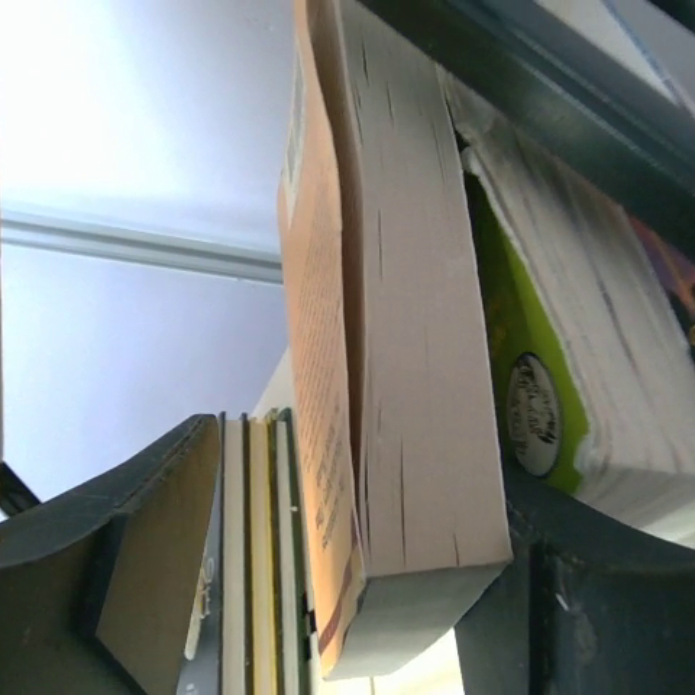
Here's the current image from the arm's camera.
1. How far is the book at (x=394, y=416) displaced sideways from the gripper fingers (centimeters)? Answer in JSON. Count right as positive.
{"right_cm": 1.2}
